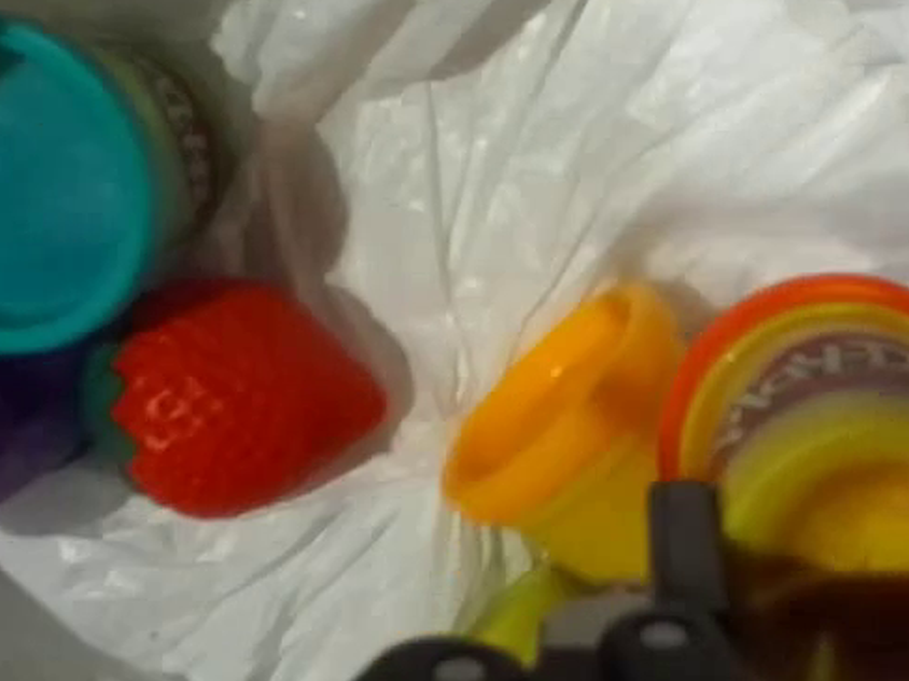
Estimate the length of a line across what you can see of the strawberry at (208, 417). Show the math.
Actual span ≈ 4.1 cm
Edges: (137, 489), (311, 315)
Span in the image = √((311 − 137)² + (489 − 315)²) = 246 px
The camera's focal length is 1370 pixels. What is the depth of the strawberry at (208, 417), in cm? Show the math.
Depth = focal length × actual span / span in the image = 1370 × 4.1 / 246 = 22.8 cm
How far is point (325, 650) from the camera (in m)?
0.274
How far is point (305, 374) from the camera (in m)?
0.233
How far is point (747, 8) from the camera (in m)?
0.235
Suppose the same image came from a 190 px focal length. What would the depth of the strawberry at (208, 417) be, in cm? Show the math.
Depth = focal length × actual span / span in the image = 190 × 4.1 / 246 = 3.2 cm
